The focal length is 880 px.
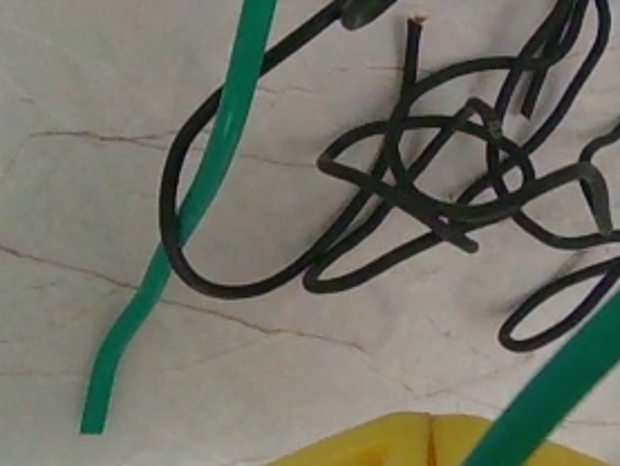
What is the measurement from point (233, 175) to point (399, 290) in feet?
0.100

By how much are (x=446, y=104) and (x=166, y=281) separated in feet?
0.154

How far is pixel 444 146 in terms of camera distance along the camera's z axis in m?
0.128

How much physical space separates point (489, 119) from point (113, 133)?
0.174ft

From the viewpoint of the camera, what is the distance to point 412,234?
0.132 metres

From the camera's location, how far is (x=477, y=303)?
13.7 centimetres

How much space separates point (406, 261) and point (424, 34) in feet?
0.111

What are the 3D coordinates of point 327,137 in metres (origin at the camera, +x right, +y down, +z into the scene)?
(0.003, -0.014, 0.126)

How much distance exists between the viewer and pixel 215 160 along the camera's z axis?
12.0cm

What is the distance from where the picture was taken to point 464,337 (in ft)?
0.452

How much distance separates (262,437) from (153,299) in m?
0.027

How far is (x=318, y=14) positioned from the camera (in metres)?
0.119

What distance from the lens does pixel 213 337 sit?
129 millimetres

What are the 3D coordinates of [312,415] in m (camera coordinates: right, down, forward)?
(0.001, 0.027, 0.135)

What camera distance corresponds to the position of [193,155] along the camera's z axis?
4.84 inches

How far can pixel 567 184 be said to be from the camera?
136 mm

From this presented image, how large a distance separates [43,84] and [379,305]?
56 mm

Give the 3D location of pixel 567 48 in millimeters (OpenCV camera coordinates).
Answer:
(39, -28, 128)
